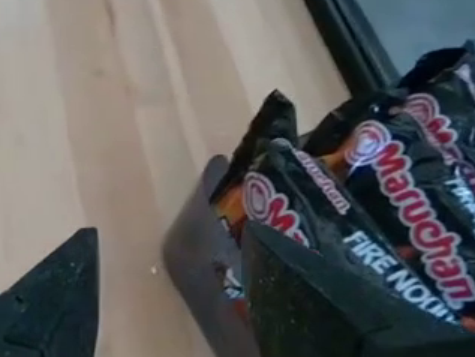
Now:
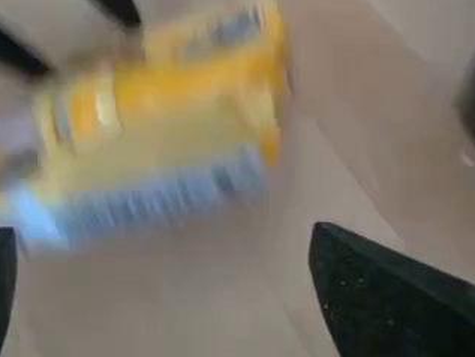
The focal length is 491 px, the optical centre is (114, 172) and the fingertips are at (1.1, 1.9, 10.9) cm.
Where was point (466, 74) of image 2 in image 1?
[174, 222]
